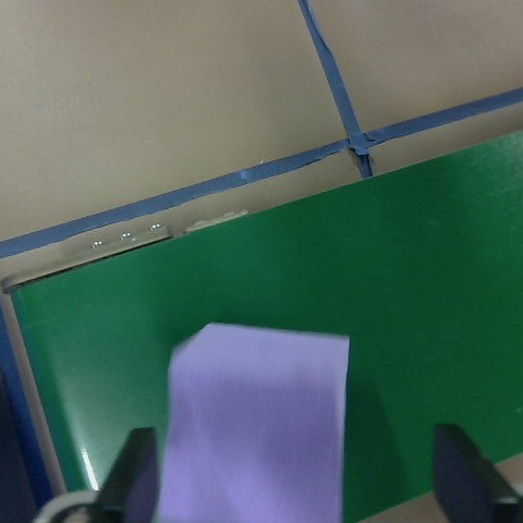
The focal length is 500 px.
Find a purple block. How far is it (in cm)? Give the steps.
Position in the image: (255, 447)
Edges: (170, 422), (343, 430)
Span in pixels = sqrt((343 - 170)**2 + (430 - 422)**2) = 173 px
Real span ~ 7.2 cm
Depth = focal length * real span / span in pixels = 500 * 7.2 / 173 = 20.8 cm
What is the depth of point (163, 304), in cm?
22.9
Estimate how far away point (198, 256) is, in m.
0.233
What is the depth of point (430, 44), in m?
0.339
